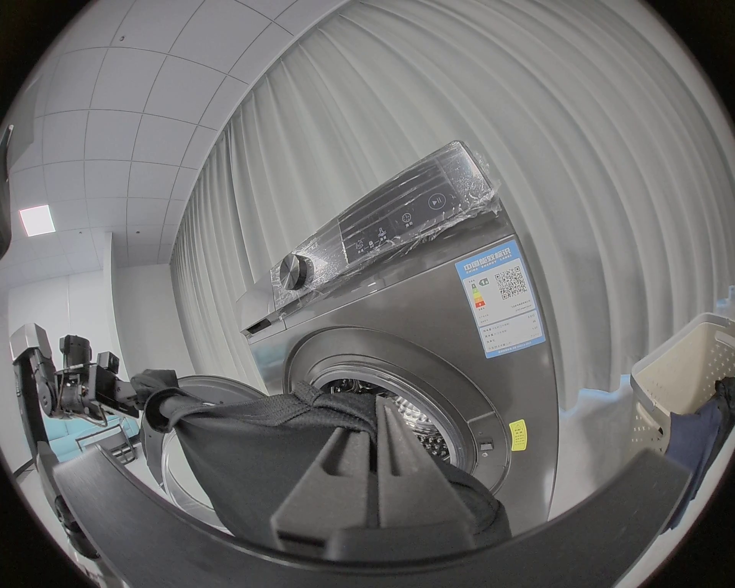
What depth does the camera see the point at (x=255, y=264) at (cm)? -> Around 122.2 centimeters.
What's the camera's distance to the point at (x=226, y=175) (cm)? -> Around 138.0 centimeters.
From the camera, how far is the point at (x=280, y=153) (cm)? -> Around 102.8 centimeters.
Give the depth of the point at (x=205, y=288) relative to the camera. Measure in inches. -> Around 71.6 inches.
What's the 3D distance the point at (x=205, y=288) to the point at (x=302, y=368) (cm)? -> Around 220.7 centimeters.
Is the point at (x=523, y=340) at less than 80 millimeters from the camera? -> No.
